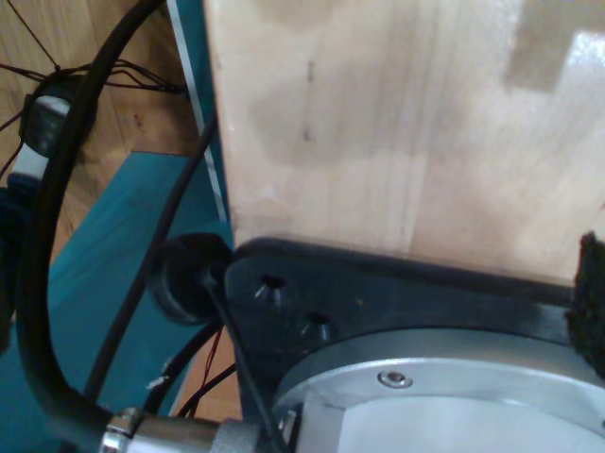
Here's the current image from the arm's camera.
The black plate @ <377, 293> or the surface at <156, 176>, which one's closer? The closer one is the black plate @ <377, 293>.
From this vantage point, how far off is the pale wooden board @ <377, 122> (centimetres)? Approximately 10.5cm.
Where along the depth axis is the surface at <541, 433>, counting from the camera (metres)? The depth is 0.132m.
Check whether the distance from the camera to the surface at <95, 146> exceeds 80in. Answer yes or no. No
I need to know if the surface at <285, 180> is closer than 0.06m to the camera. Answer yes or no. No
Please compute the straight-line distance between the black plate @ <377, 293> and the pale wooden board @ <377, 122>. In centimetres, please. Looks like 4.4cm.
